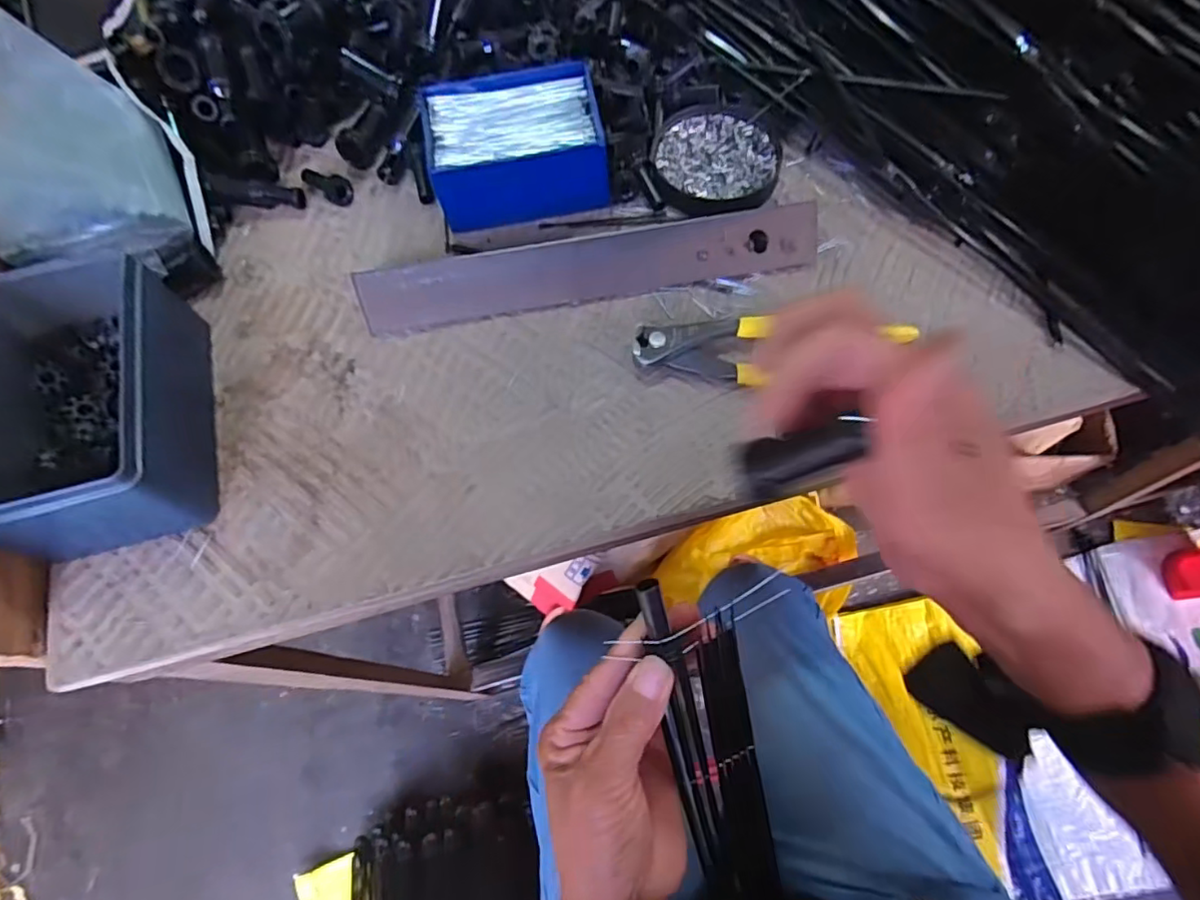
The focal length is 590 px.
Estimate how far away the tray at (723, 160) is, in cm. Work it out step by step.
Edge pixels: (649, 160), (781, 160)
Actual size ≈ 9.0 cm
Size in the image = 781 - 649 = 132 px
Distance = focal length · actual size / size in the image = 590 · 9.0 / 132 = 40.2 cm
